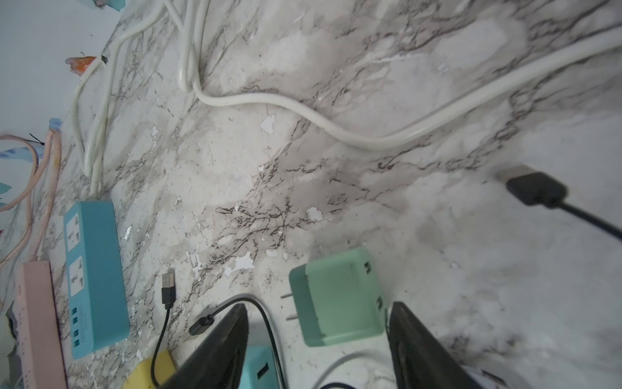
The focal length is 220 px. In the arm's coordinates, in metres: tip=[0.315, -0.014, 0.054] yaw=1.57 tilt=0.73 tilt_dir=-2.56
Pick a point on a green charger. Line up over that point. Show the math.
Green charger: at (337, 296)
Spot straight below the gripper: (328, 305)
Offset right in the image ~ 0.005 m
Offset up in the image ~ 0.004 m
Image right, in the arm's axes = (cos(yaw), sin(yaw)) = (cos(1.57), sin(1.57)) = (0.001, 1.000)
Image up, in the arm's axes = (-sin(yaw), cos(yaw)) = (-1.000, 0.001)
Move = offset right * image right + offset up * image up = 0.005 * (0.001, 1.000) + 0.004 * (-1.000, 0.001) = (-0.004, 0.005) m
Target = tip + move = (0.315, -0.014) + (-0.004, 0.005) = (0.311, -0.009) m
Length of the move = sqrt((-0.004)**2 + 0.005**2) = 0.006 m
Lined up before the move (within 0.02 m)? 0.006 < 0.02, so yes
